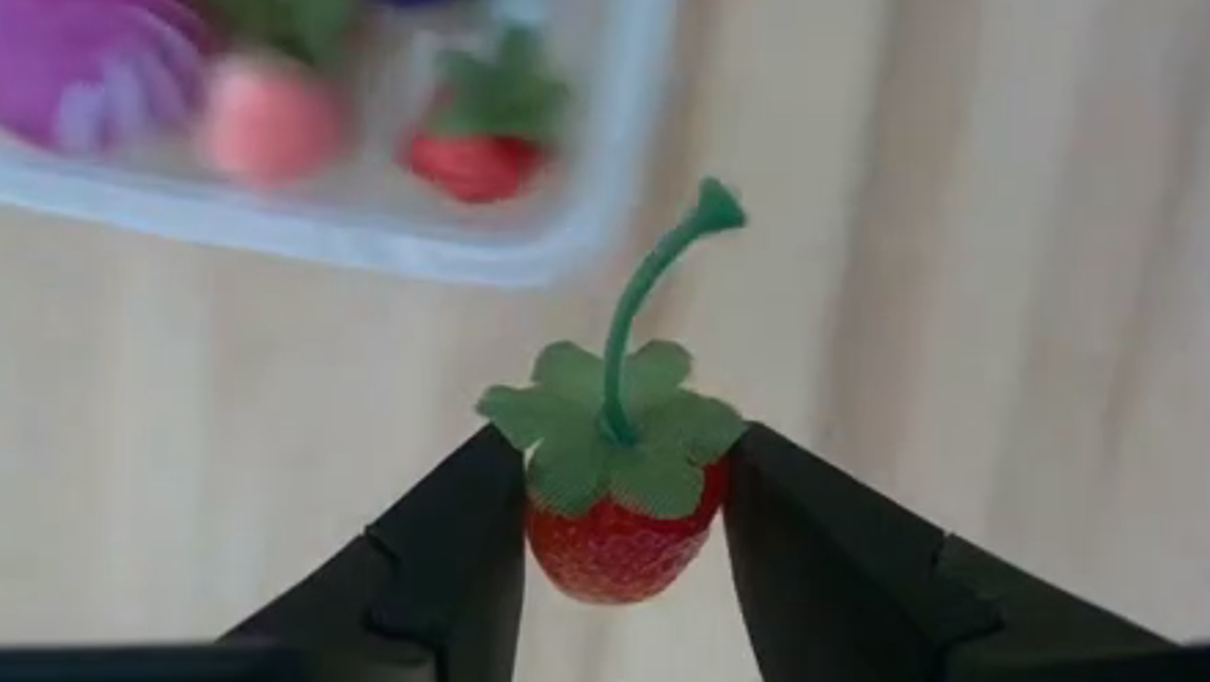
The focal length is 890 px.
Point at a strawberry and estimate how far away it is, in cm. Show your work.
Pixel: (479, 149)
Endpoints: (461, 198), (526, 28)
Apparent size = sqrt((526 - 461)^2 + (198 - 28)^2) = 182 px
True size ≈ 4.1 cm
Depth = focal length * true size / apparent size = 890 * 4.1 / 182 = 20.0 cm
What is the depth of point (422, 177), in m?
0.23
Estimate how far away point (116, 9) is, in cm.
19.0
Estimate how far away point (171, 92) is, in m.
0.20
